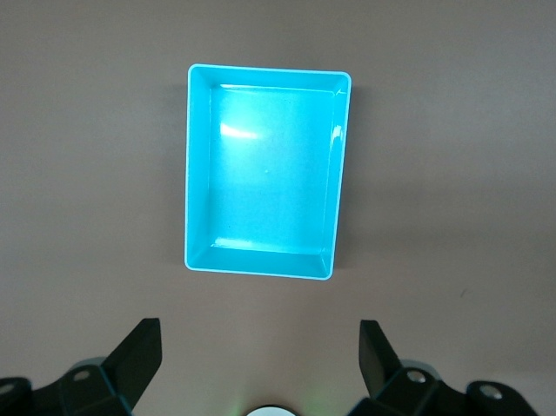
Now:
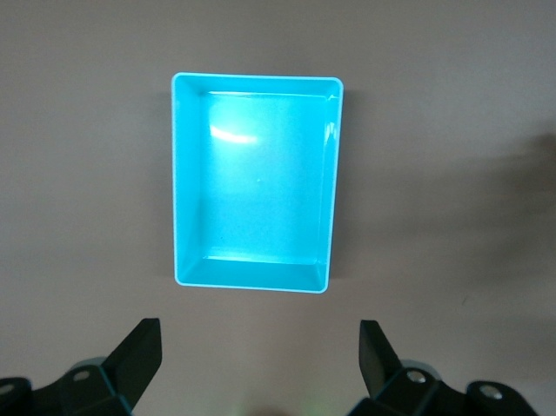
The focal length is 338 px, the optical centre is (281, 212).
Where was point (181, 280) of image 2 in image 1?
[190, 265]
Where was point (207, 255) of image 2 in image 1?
[215, 243]
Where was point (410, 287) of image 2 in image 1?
[411, 278]
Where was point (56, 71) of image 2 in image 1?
[74, 62]
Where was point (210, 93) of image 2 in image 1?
[221, 86]
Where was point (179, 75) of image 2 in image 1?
[195, 66]
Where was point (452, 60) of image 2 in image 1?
[455, 60]
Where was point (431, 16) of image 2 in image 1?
[435, 17]
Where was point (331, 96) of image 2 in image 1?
[339, 92]
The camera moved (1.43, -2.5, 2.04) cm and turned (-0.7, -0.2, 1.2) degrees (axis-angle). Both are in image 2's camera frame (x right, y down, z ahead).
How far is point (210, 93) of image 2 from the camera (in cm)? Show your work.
Same point in image 1: (221, 86)
Lens distortion: small
With the camera's turn undone = (221, 86) rotated by (0.7, 0.2, -1.2) degrees = (219, 83)
Parallax in y = 83 - 93 = -10 px
Pixels from centre = 83 - 212 = -129 px
Depth = (focal length * move down - pixels from centre * move ahead) / parallax = (338 * (-2.5) - (-129) * 2.04) / (-10) = (-845 - (-263.16)) / (-10) = -581.84 / (-10) = 58.2 cm
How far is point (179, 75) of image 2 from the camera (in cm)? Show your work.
Same point in image 1: (195, 66)
Lens distortion: small
With the camera's turn undone = (195, 66) rotated by (0.7, 0.2, -1.2) degrees = (193, 63)
Parallax in x = 193 - 179 = 14 px
Pixels from centre = 193 - 281 = -88 px
Depth = (focal length * move right - pixels from centre * move ahead) / parallax = (338 * 1.43 - (-88) * 2.04) / 14 = (483.34 - (-179.52)) / 14 = 662.86 / 14 = 47.3 cm
